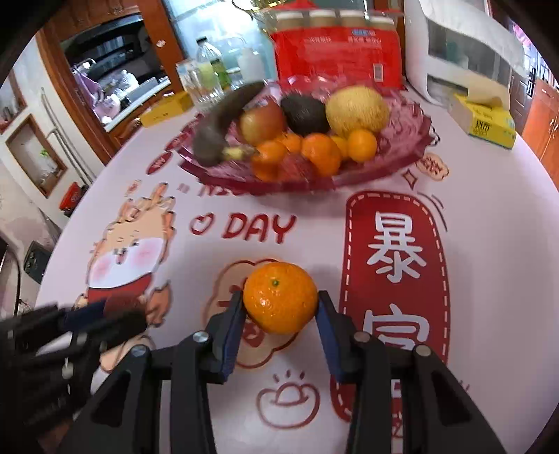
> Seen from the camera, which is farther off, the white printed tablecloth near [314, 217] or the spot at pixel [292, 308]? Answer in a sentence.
The white printed tablecloth near [314, 217] is further.
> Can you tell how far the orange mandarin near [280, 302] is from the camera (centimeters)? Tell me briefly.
Estimated at 10.0 cm.
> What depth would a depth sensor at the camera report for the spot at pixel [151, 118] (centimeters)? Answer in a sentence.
That's 48.8 cm.
